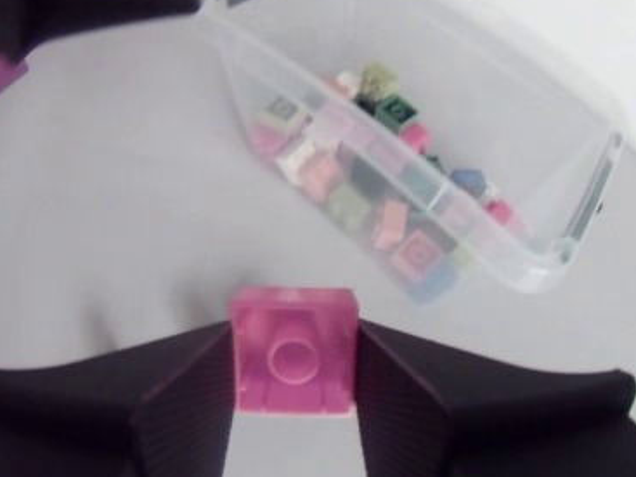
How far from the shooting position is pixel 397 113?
1.198 ft

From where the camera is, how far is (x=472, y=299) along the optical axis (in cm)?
33.4

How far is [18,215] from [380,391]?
0.43 metres

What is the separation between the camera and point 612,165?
20.3 centimetres

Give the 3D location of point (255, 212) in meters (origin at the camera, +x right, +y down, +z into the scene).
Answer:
(-0.057, -0.024, 0.358)

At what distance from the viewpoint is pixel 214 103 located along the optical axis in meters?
0.41

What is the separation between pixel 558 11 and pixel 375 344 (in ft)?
1.87

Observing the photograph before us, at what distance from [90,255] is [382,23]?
0.35 metres

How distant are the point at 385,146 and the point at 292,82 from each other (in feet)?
0.21

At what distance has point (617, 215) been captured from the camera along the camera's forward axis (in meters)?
0.39

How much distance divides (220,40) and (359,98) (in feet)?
0.64

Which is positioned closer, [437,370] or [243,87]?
[437,370]

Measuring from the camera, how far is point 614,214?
388 millimetres

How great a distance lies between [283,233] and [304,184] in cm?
4.7

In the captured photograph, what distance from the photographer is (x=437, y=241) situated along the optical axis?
0.22m

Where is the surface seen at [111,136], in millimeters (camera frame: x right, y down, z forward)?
(-230, -114, 388)

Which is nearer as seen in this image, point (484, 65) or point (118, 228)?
point (484, 65)

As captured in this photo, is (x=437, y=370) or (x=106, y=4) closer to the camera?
(x=437, y=370)

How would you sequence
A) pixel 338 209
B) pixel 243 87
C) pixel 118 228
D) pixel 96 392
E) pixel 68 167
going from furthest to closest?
pixel 68 167
pixel 118 228
pixel 338 209
pixel 243 87
pixel 96 392

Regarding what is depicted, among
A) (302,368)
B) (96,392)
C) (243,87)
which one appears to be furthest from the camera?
(243,87)

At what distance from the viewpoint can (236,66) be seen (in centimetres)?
26.3

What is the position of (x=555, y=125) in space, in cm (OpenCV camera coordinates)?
(19.3, -8.9, 26.8)

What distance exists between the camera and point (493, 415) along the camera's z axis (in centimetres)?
4.2
